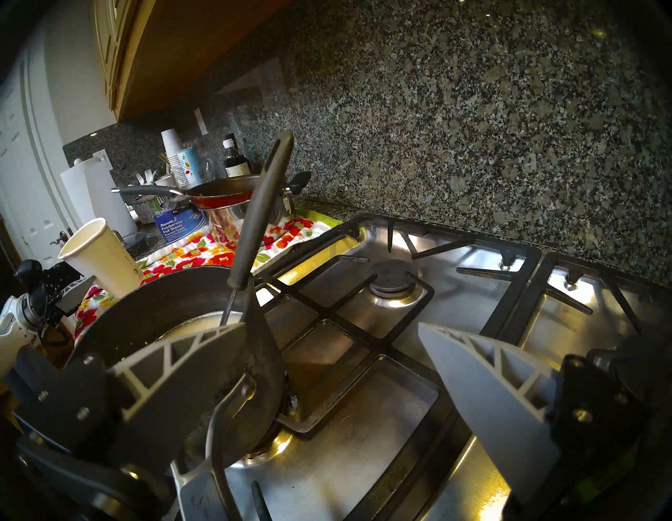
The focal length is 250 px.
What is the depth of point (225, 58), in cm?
67.6
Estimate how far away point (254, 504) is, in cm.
15.5
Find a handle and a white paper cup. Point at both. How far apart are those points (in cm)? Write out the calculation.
Handle: pixel (257, 214), depth ≈ 18.2 cm
White paper cup: pixel (94, 252), depth ≈ 29.9 cm
Difference across the image ≈ 27.1 cm
Depth difference = 29.9 − 18.2 = 11.7 cm
Distance = √(difference across the image² + depth difference²) = √(27.1² + 11.7²) = 29.5 cm
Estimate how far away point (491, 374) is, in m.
0.064
